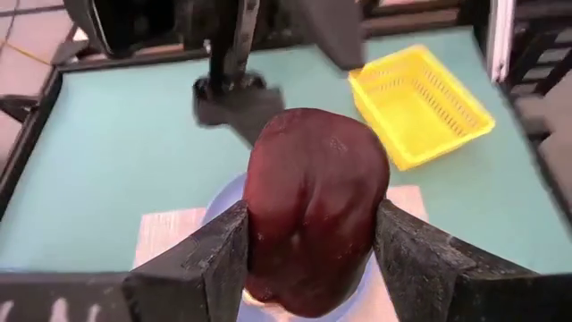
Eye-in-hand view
Query: To be at the fruit at (318, 173), must the light-blue plate at (219, 201) go farther from the camera or closer to it? Format: JSON
Result: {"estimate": "closer"}
Query: If only the light-blue plate at (219, 201) can move, must it move right to line up with the gripper? Format: JSON
Result: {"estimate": true}
Query: Horizontal direction for moving the fruit at (318, 173) to the light-blue plate at (219, 201)? (left/right)
Format: JSON
Result: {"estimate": "left"}
Query: Based on this camera view, which vertical direction (down or up) decreases the gripper's distance from the fruit at (318, 173)? Format: JSON
Result: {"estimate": "up"}
